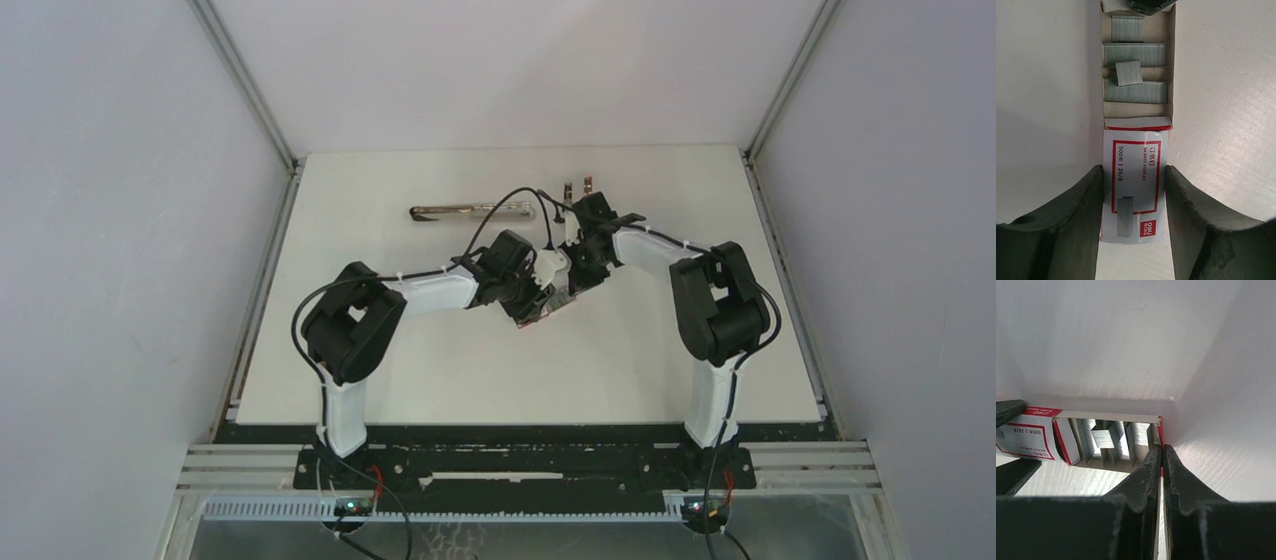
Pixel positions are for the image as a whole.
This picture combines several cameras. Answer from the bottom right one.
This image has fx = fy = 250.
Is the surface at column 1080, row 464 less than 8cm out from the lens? nope
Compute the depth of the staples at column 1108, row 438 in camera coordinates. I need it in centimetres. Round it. That's 15cm.
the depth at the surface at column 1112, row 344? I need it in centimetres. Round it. Maybe 13cm.
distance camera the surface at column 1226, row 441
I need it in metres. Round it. It's about 0.14m away.
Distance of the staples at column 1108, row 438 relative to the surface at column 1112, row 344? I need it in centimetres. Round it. I'd say 5cm.
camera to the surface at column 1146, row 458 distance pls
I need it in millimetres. Looks like 117mm.
